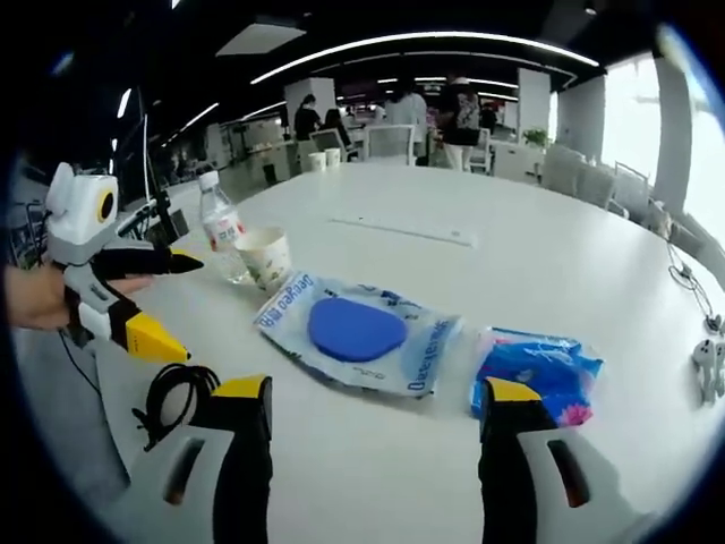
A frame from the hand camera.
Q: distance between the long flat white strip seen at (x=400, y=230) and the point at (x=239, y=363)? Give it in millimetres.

~344 millimetres

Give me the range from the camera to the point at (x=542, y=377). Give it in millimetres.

~164 millimetres

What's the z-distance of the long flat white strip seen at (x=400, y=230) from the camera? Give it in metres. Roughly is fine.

~0.44 metres

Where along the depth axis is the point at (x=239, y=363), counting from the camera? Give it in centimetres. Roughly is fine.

~22 centimetres

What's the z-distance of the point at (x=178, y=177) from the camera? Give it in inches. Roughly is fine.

~133 inches

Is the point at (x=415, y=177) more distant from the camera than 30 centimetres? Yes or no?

yes

